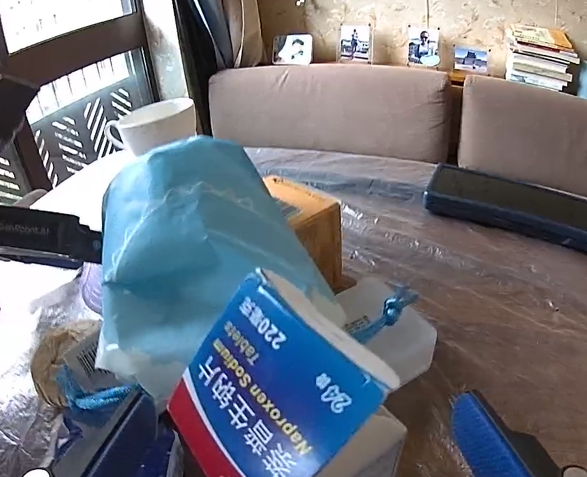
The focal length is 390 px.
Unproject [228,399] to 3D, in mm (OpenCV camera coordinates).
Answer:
(-15, 36, 84)

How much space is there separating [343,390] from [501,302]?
18.5 cm

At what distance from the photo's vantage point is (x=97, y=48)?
1216mm

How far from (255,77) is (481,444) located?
152.5 centimetres

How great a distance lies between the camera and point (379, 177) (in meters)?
0.356

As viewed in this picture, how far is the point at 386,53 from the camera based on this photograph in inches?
57.12

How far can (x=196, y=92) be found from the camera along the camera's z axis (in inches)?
60.09

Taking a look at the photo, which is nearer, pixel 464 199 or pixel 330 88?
pixel 464 199

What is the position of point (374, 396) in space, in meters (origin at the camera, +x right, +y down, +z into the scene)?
(0.015, 0.028, 0.066)

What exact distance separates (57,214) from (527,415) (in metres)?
0.250

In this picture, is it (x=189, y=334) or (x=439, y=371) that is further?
(x=439, y=371)

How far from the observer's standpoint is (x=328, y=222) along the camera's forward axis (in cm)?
21.2

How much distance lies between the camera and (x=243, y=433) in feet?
0.255

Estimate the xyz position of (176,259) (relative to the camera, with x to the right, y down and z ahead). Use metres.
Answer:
(-0.047, 0.008, 0.152)

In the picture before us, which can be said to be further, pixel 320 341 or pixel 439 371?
pixel 439 371

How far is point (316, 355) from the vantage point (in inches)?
2.99

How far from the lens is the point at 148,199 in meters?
0.160

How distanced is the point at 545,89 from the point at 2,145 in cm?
139.6

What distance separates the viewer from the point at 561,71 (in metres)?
1.092

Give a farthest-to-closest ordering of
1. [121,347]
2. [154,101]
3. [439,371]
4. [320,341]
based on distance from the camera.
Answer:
[154,101] > [439,371] > [121,347] > [320,341]

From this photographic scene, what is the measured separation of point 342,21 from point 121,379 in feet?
5.448

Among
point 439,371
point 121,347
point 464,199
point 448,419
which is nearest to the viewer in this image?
point 121,347

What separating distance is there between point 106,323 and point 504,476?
0.145 m
